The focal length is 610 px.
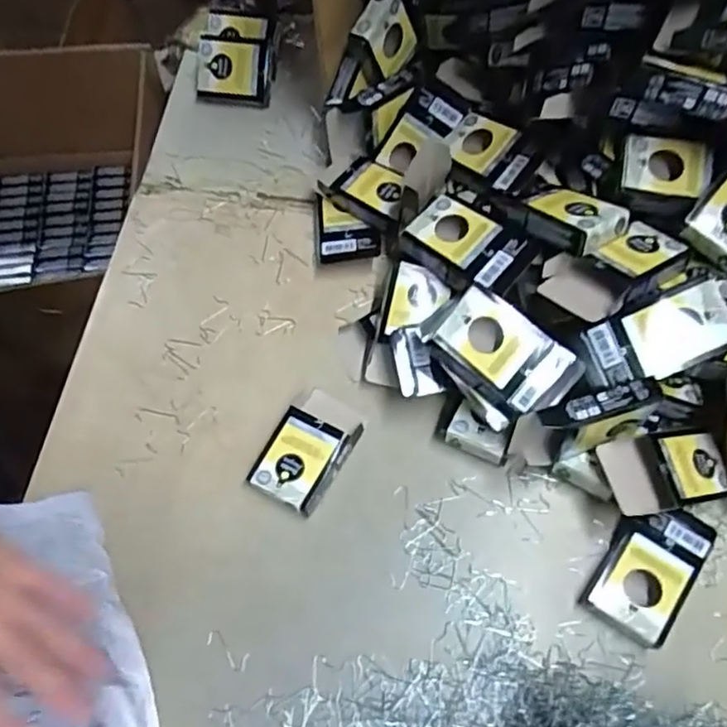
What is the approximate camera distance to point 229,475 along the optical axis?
483 millimetres

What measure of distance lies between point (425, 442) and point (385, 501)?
0.190 ft

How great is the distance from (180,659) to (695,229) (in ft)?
1.574

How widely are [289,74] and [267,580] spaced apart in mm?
556

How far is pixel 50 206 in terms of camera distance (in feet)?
3.027

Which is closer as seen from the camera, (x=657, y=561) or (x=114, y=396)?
(x=657, y=561)

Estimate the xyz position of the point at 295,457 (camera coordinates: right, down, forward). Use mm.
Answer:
(-54, 75, 470)

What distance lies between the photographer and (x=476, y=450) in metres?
0.481

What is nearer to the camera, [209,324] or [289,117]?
[209,324]

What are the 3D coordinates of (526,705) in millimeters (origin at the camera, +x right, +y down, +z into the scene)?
(111, 235, 394)

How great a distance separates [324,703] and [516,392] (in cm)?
25.8

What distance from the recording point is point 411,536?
0.459 metres

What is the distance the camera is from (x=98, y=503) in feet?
1.546

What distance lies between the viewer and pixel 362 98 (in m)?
0.584

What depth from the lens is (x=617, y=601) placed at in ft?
1.353

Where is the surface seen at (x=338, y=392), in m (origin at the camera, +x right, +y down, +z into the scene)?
(-0.022, 0.028, 0.515)

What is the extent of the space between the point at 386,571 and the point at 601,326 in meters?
0.236

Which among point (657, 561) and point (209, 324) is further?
point (209, 324)

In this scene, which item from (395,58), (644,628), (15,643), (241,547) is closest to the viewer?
(15,643)

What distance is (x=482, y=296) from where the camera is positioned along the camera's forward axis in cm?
45.0

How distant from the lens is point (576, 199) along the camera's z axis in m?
0.482

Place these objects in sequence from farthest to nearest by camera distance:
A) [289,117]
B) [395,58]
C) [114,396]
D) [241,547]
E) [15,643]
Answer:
[289,117], [395,58], [114,396], [241,547], [15,643]

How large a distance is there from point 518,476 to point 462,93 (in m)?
0.360
